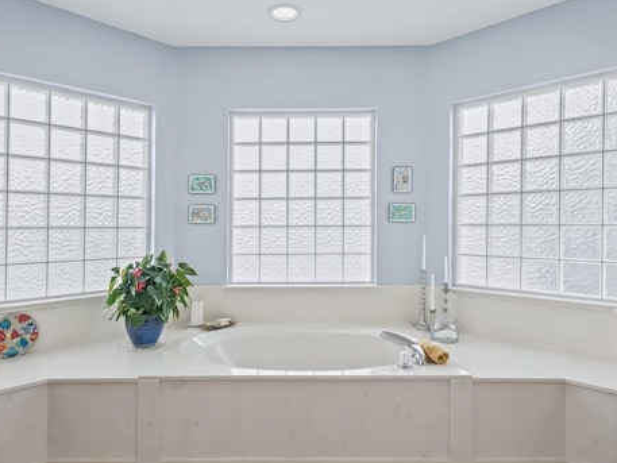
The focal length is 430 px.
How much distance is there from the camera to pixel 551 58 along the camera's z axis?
2.70 metres

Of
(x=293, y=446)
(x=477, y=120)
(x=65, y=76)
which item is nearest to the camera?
(x=293, y=446)

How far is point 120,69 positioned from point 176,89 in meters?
0.40

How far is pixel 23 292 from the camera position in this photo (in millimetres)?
2512

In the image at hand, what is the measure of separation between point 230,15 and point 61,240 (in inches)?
70.2

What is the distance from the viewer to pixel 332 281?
324 centimetres

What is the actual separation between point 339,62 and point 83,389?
264 centimetres

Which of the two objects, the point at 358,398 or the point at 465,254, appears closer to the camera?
the point at 358,398

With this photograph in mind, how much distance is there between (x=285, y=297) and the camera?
3153 mm

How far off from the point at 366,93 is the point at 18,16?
2.27m

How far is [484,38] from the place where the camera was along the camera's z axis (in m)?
2.94

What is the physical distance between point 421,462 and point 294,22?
2.60m

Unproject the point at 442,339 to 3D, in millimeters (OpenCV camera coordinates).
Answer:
(838, 681, 2772)

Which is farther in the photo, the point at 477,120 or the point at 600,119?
the point at 477,120

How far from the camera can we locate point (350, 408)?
2.12 metres

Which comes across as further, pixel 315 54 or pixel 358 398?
pixel 315 54

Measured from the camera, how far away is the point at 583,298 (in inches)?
105

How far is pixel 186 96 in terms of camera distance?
3.11m

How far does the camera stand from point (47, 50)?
99.1 inches

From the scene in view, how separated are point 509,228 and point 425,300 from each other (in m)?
0.74

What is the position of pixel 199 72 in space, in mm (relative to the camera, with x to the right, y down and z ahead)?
(-813, -1179, 3104)

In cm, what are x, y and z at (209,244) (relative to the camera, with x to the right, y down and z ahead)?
(-73, 10, 313)

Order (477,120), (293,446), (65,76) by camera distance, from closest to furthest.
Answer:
(293,446) < (65,76) < (477,120)
